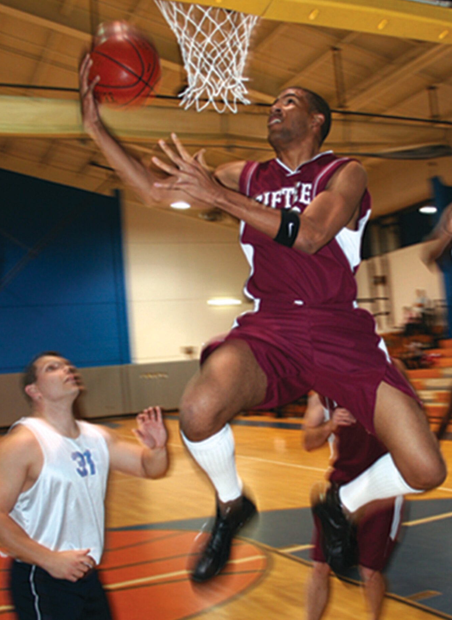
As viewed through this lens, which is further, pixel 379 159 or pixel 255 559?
pixel 379 159

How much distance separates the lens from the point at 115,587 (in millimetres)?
3901

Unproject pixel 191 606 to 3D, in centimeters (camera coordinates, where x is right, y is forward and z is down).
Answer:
(-18, 356, 157)

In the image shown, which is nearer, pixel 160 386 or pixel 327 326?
pixel 327 326

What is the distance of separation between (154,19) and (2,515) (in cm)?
790

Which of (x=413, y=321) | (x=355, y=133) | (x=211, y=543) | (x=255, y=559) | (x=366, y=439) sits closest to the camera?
(x=211, y=543)

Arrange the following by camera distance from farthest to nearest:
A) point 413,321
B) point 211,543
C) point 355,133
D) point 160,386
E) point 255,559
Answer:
point 160,386
point 413,321
point 355,133
point 255,559
point 211,543

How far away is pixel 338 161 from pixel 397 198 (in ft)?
41.2

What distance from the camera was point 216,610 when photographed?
3.48 metres

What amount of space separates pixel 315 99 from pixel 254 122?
22.1 ft

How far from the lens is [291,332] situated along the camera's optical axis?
2.35 meters

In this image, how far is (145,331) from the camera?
55.0ft

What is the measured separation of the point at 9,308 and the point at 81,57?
43.6 ft

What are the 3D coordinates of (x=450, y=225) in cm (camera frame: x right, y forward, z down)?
(98, 297, -37)

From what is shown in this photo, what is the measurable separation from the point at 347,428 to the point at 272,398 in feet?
2.55

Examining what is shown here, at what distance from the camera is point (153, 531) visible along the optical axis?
17.1ft

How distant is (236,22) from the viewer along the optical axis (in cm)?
464

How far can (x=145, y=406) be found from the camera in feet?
53.0

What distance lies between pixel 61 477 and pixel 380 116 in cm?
936

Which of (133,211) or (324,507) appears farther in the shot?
(133,211)

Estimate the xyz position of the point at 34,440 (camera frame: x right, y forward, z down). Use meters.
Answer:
(-0.66, 2.34, 0.45)

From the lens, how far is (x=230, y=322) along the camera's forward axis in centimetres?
1737

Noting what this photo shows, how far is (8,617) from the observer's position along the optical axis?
3.51m
